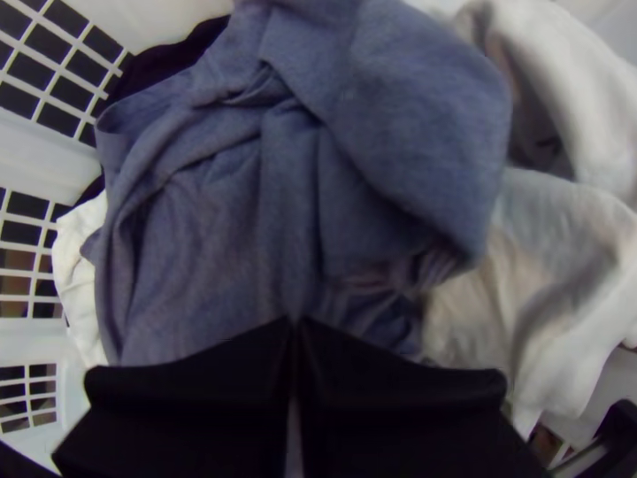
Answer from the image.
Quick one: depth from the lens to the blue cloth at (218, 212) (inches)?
5in
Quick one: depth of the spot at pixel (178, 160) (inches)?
5in
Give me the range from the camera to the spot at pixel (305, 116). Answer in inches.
5in
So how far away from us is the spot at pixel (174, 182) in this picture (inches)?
6in
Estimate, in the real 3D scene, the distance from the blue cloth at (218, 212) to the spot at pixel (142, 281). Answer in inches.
2in
